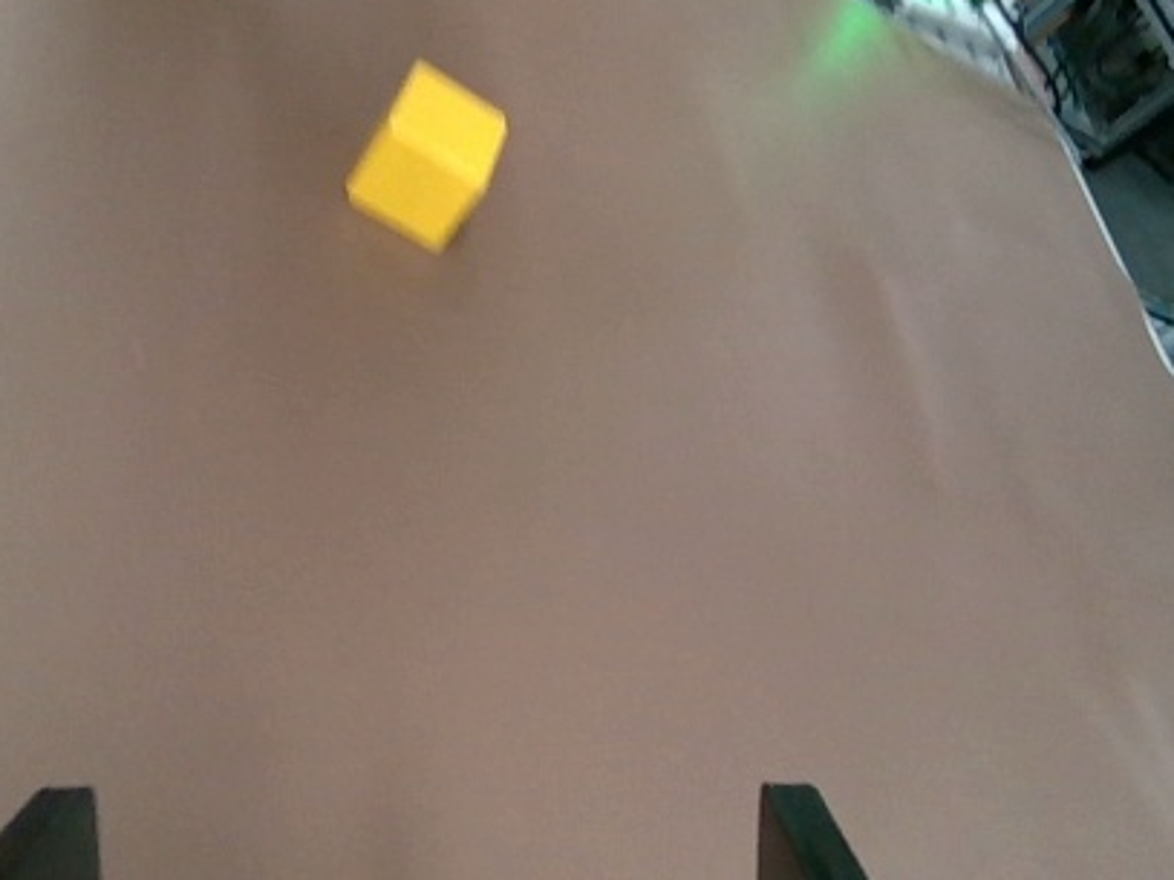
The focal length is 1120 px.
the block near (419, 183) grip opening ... 49 mm.
